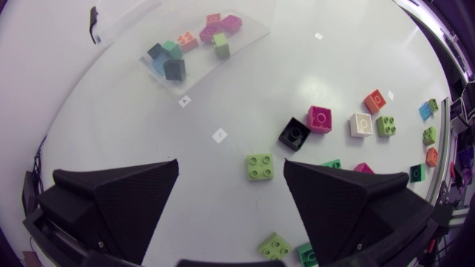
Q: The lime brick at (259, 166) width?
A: 3.1 cm.
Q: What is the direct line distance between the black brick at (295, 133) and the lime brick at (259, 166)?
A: 6.4 cm.
